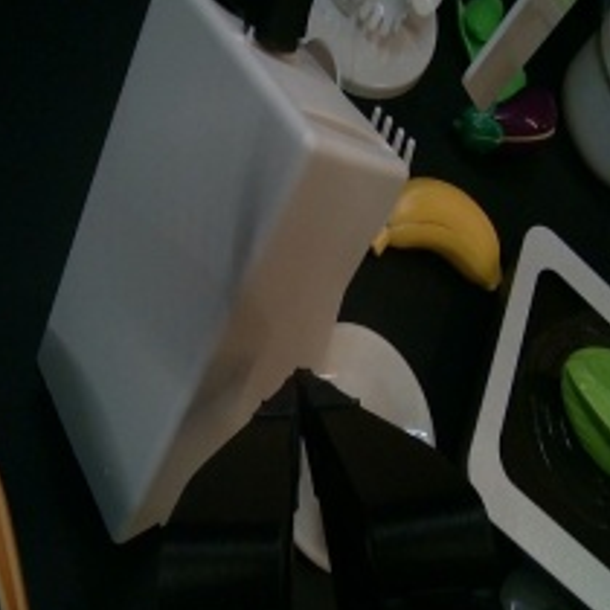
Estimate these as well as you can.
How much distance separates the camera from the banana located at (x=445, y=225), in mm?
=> 269 mm.
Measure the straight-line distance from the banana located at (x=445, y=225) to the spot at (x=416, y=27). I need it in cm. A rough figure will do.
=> 12 cm.
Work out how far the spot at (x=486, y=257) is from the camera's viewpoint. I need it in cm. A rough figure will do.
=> 28 cm.
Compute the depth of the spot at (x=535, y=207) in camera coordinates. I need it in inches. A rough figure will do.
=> 13 in.
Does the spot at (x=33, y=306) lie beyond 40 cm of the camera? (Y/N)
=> N.
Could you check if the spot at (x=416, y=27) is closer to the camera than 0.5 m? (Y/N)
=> Y.
